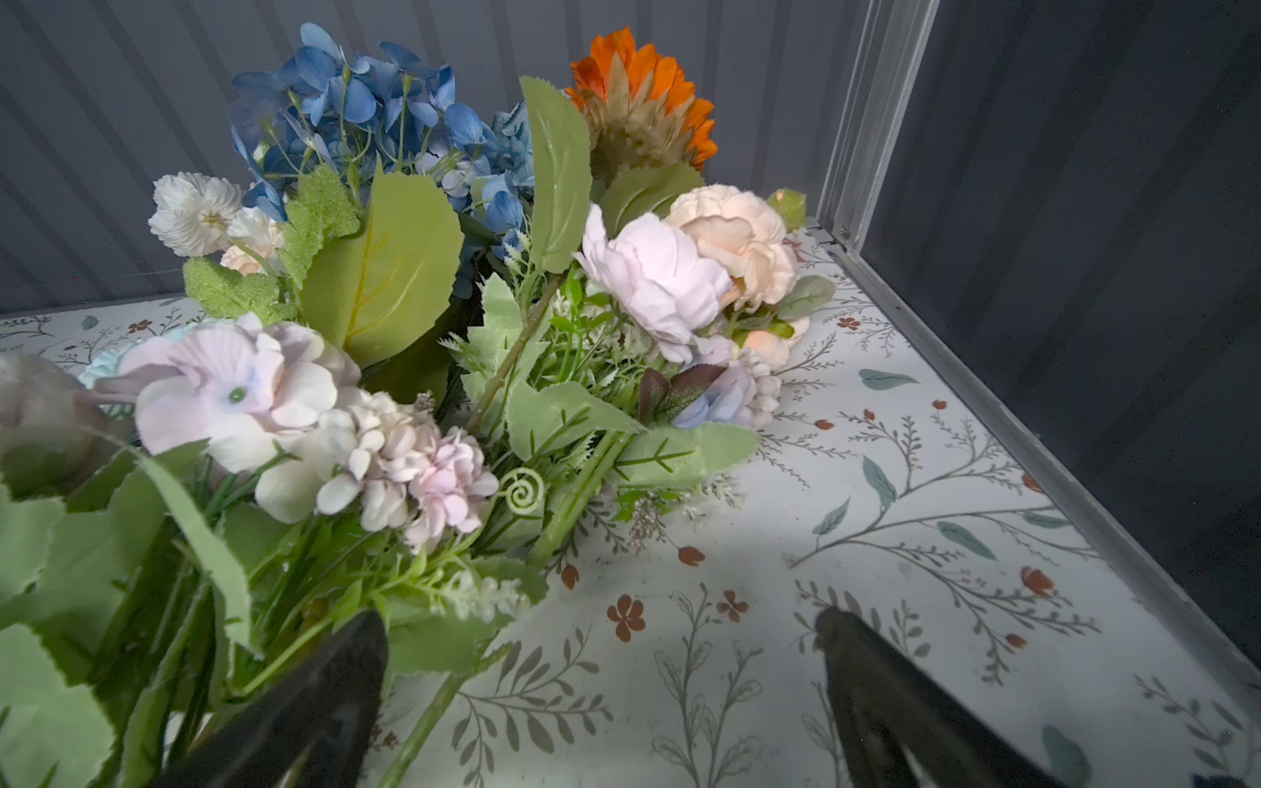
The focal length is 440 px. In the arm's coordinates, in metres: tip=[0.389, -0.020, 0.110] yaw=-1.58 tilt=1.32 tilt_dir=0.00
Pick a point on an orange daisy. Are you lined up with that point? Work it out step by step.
Orange daisy: at (650, 121)
Spot straight below the gripper: (618, 751)
Error right in the picture ≈ 0.029 m
Error up in the picture ≈ 0.224 m
Picture right, in the arm's axes = (cos(yaw), sin(yaw)) = (cos(-1.58), sin(-1.58)) = (-0.009, -1.000)
Picture up, in the arm's axes = (-sin(yaw), cos(yaw)) = (1.000, -0.009)
Move = error right × picture right + error up × picture up = 0.029 × (-0.009, -1.000) + 0.224 × (1.000, -0.009) = (0.224, -0.031) m
Goal = tip + move = (0.389, -0.020) + (0.224, -0.031) = (0.613, -0.051) m
Length of the move = √(0.224² + (-0.031)²) = 0.226 m
Lined up (within 0.02 m)? 0.226 ≥ 0.02, so no
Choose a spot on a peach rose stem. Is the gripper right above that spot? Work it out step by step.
Peach rose stem: at (553, 280)
Spot straight below the gripper: (618, 751)
Error right in the picture ≈ -0.022 m
Error up in the picture ≈ 0.145 m
Picture right, in the arm's axes = (cos(yaw), sin(yaw)) = (cos(-1.58), sin(-1.58)) = (-0.009, -1.000)
Picture up, in the arm's axes = (-sin(yaw), cos(yaw)) = (1.000, -0.009)
Move = error right × picture right + error up × picture up = -0.022 × (-0.009, -1.000) + 0.145 × (1.000, -0.009) = (0.145, 0.021) m
Goal = tip + move = (0.389, -0.020) + (0.145, 0.021) = (0.534, 0.001) m
Length of the move = √(0.145² + 0.021²) = 0.147 m
Lined up (within 0.02 m)? 0.147 ≥ 0.02, so no
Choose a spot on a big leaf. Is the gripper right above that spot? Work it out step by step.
Big leaf: at (558, 127)
Spot straight below the gripper: (618, 751)
Error right in the picture ≈ -0.017 m
Error up in the picture ≈ 0.184 m
Picture right, in the arm's axes = (cos(yaw), sin(yaw)) = (cos(-1.58), sin(-1.58)) = (-0.009, -1.000)
Picture up, in the arm's axes = (-sin(yaw), cos(yaw)) = (1.000, -0.009)
Move = error right × picture right + error up × picture up = -0.017 × (-0.009, -1.000) + 0.184 × (1.000, -0.009) = (0.184, 0.015) m
Goal = tip + move = (0.389, -0.020) + (0.184, 0.015) = (0.573, -0.005) m
Length of the move = √(0.184² + 0.015²) = 0.185 m
Lined up (within 0.02 m)? 0.185 ≥ 0.02, so no
